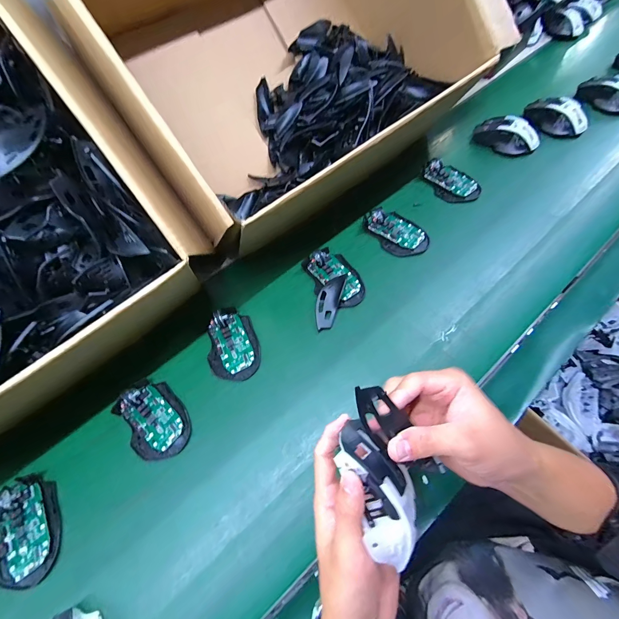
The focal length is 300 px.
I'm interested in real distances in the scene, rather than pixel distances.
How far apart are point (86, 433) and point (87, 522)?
10.2cm

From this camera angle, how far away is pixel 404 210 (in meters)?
0.538

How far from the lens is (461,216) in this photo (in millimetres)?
514

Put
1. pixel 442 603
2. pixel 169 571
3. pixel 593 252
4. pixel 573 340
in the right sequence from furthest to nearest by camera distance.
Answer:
1. pixel 593 252
2. pixel 573 340
3. pixel 169 571
4. pixel 442 603

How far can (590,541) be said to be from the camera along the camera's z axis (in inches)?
9.81

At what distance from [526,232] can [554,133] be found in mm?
262

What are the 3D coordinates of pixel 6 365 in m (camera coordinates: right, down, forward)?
(-0.309, 0.057, 0.302)

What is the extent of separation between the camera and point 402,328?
42.8cm

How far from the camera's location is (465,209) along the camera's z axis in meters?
0.522

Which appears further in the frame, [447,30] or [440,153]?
[440,153]

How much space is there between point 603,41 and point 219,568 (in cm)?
211.0

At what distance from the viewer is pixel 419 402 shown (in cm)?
28.2

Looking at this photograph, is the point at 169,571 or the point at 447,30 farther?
the point at 447,30

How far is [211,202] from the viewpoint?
0.335 meters

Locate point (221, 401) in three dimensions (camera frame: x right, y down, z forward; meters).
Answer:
(-0.119, 0.124, 0.401)

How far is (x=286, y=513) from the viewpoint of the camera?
0.330 m

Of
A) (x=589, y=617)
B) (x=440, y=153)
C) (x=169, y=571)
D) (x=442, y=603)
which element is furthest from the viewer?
(x=440, y=153)

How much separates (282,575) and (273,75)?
2.418 feet

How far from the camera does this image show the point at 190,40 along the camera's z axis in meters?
0.494

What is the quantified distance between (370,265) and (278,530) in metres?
0.375

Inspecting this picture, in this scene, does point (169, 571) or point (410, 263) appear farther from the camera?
point (410, 263)

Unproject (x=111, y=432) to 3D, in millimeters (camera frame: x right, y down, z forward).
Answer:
(-257, 160, 386)

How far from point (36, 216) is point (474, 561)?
0.608 metres
